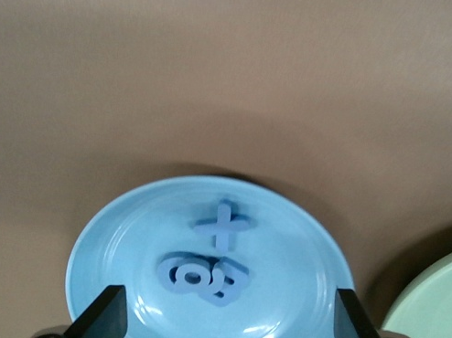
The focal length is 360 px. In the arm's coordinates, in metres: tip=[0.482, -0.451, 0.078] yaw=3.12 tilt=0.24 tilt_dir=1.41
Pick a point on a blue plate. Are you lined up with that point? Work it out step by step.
Blue plate: at (142, 250)
Where the gripper would land: (241, 230)
Offset right in the image ≈ -0.072 m
Offset up in the image ≈ -0.021 m
Image right, in the arm's axes = (cos(yaw), sin(yaw)) = (cos(3.12), sin(3.12)) = (-1.000, 0.022)
Image up, in the arm's axes = (-sin(yaw), cos(yaw)) = (-0.022, -1.000)
Move = offset right × image right + offset up × image up = -0.072 × (-1.000, 0.022) + (-0.021) × (-0.022, -1.000) = (0.072, 0.019) m
Goal = tip + move = (0.482, -0.451) + (0.072, 0.019) = (0.554, -0.432) m
Distance to move = √(0.072² + 0.019²) = 0.074 m
Lined up (within 0.02 m)? 0.074 ≥ 0.02, so no
